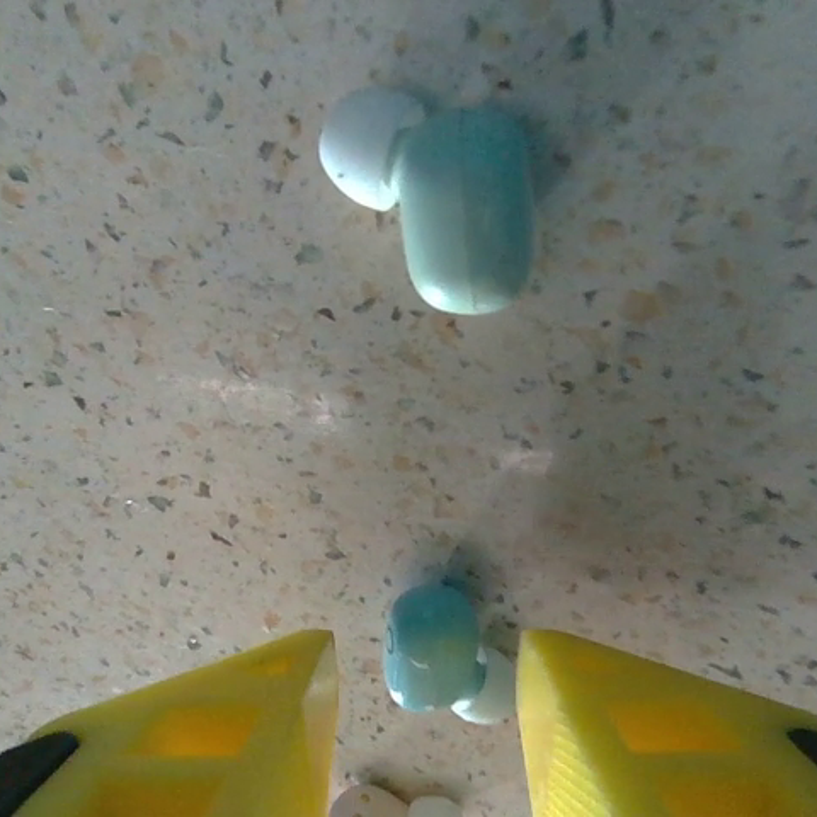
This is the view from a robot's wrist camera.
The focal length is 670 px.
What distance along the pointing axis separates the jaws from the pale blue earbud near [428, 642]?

7 mm

